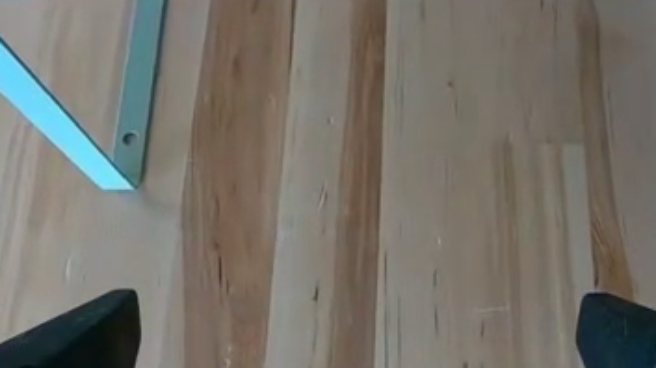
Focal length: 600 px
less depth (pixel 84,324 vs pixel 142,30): pixel 84,324
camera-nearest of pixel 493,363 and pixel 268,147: pixel 493,363
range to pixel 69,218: 26.9 centimeters
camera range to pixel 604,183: 26.6 centimeters
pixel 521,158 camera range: 27.2 centimeters
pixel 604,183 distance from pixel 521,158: 3.7 centimeters
